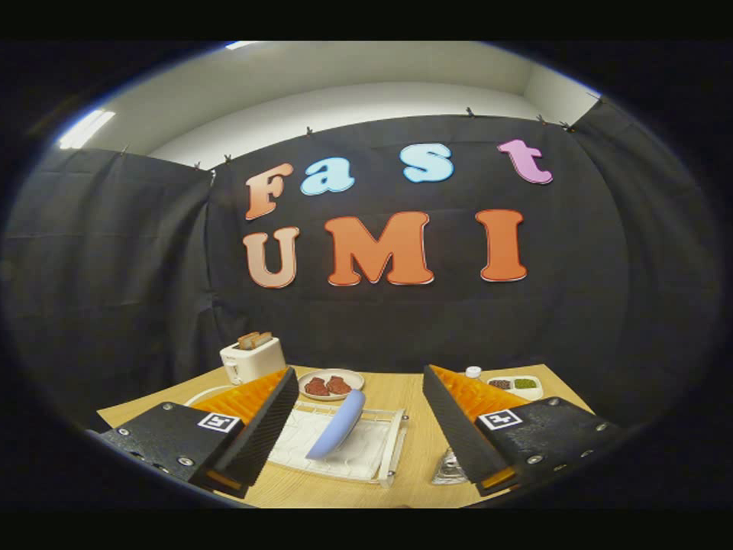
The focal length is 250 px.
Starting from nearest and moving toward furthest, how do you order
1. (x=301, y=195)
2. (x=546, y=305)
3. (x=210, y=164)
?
(x=546, y=305) < (x=301, y=195) < (x=210, y=164)

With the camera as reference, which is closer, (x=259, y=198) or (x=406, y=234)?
(x=406, y=234)

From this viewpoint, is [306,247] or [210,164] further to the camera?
[210,164]

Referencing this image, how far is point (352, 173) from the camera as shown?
764 millimetres

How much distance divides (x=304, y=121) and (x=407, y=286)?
39.62 inches

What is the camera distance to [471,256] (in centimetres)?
68.3

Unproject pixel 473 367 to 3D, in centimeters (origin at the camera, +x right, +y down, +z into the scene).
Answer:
(21.8, 21.0, 43.8)

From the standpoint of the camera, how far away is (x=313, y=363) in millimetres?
866

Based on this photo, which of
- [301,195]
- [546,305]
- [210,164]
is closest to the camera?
[546,305]

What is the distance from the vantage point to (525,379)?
1.787 ft

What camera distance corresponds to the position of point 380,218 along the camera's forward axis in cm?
75.1

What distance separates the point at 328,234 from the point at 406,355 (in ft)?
1.691

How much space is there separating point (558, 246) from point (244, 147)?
1.478 m

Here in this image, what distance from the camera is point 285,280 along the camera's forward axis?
874mm

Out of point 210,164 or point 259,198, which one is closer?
point 259,198

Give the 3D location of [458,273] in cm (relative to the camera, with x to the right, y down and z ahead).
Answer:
(26.9, -0.8, 69.8)

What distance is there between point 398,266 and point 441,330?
0.851 ft

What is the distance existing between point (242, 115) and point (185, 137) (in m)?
0.643

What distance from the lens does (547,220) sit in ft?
1.981

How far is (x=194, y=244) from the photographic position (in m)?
0.927

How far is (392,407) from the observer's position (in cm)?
54.0

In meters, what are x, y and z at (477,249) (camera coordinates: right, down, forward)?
(0.324, -0.088, 0.677)

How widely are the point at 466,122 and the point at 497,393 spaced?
89.9 cm
